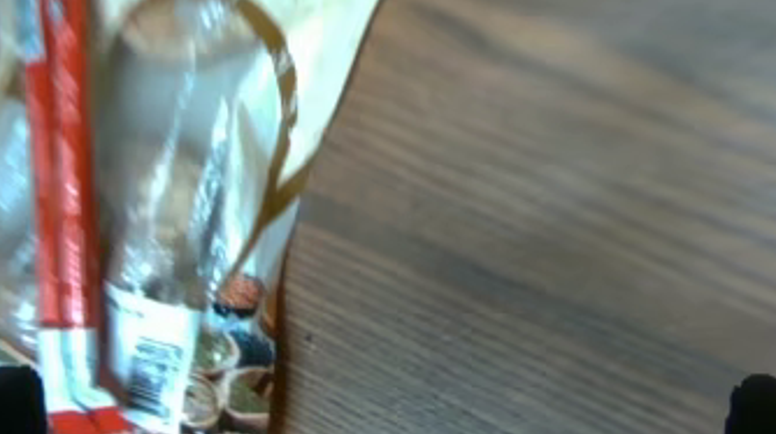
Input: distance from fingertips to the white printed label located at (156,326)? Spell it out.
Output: fourteen centimetres
